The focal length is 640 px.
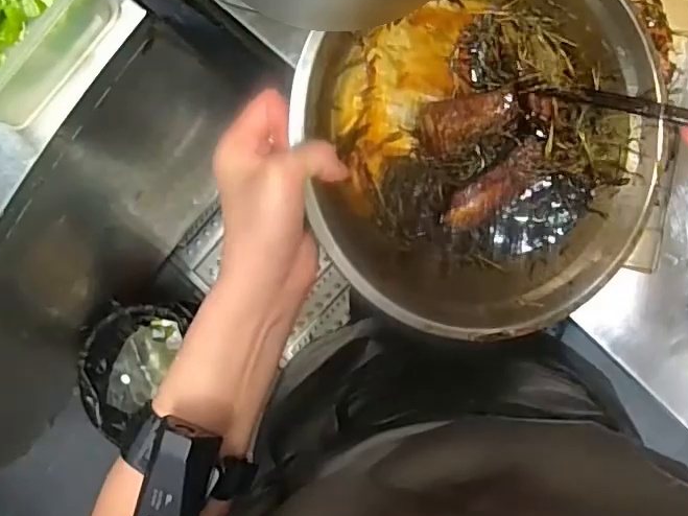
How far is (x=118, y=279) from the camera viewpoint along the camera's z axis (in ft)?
3.655

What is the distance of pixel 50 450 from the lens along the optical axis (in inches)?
59.46

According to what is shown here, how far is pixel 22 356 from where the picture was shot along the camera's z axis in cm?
111.4

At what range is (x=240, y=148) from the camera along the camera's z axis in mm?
348

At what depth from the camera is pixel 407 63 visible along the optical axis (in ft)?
1.430

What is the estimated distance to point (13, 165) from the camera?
2.042ft

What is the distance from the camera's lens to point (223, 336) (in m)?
0.346
